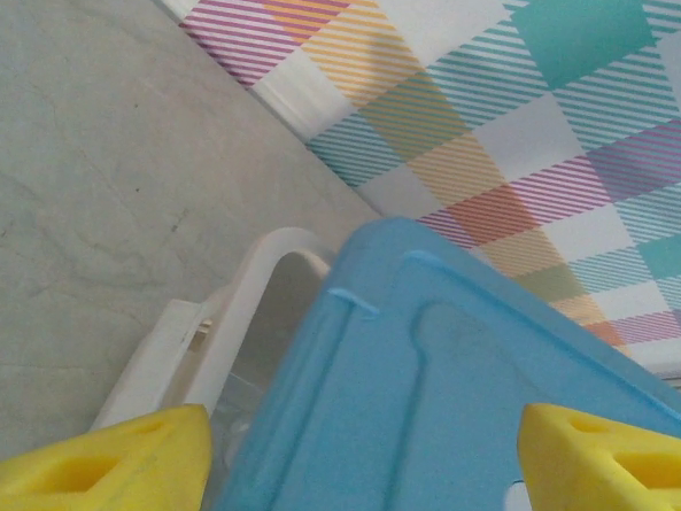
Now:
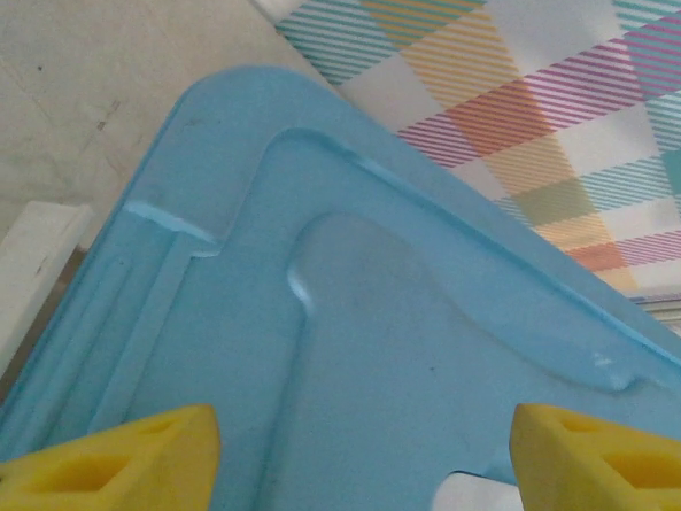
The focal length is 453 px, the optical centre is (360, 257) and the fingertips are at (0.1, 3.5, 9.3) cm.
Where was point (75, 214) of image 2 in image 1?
[199, 308]
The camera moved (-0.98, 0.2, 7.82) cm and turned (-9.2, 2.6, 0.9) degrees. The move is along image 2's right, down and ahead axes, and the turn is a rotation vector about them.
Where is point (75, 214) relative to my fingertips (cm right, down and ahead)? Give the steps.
Same point in image 1: (199, 308)
Lens distortion: small
Without the rotation = (199, 308) rotated by (9.2, -2.6, -0.9) degrees = (177, 238)
Parallax in x = 177 - 75 = 102 px
Pixels from centre = 177 - 360 = -183 px
Depth = (focal length * move right - pixels from centre * move ahead) / parallax = (453 * (-0.98) - (-183) * 7.82) / 102 = (-443.94 - (-1431.06)) / 102 = 987.12 / 102 = 9.7 cm
Right of the camera = (x - centre x) * depth / focal length = (75 - 360) * 9.7 / 453 = -6.1 cm
Down from the camera = (y - centre y) * depth / focal length = (214 - 257) * 9.7 / 453 = -0.9 cm
From the fingertips = (right, down, depth) - fingertips = (-6.1, -0.9, 9.7) - (0.1, 3.5, 9.3) = (-6.2, -4.4, 0.4) cm
Between the fingers? no
